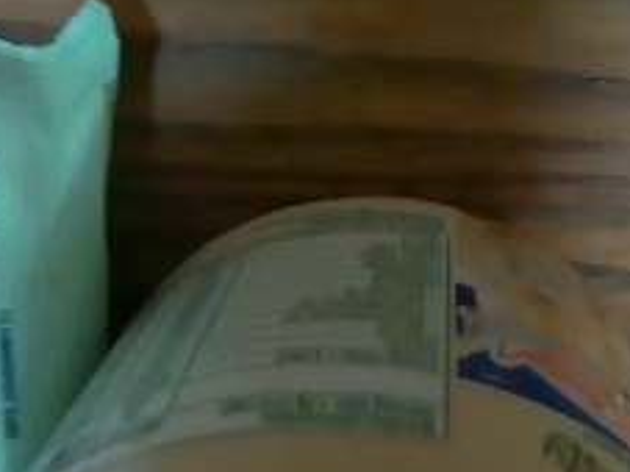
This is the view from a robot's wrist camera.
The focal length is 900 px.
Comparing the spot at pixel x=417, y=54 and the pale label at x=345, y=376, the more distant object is the spot at pixel x=417, y=54.
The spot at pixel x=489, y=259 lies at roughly 9.2 centimetres from the camera.
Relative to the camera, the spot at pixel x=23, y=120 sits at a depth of 9.5 centimetres.
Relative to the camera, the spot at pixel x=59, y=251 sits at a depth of 9.5 centimetres.
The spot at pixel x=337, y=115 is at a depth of 10.2 centimetres.
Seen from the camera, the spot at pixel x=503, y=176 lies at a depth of 10.2 centimetres.
